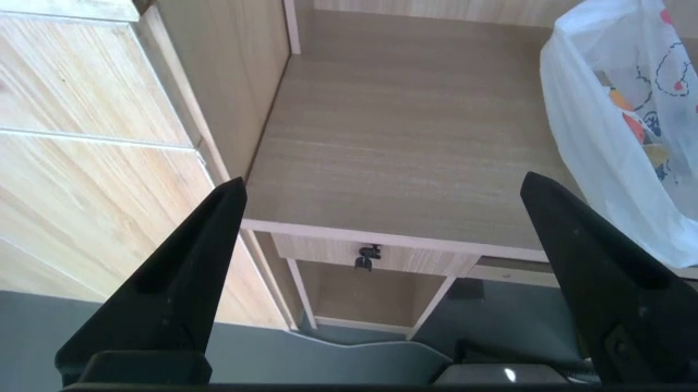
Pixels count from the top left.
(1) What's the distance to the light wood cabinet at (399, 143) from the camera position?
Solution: 19.7 inches
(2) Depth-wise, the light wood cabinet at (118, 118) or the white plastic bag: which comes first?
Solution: the light wood cabinet
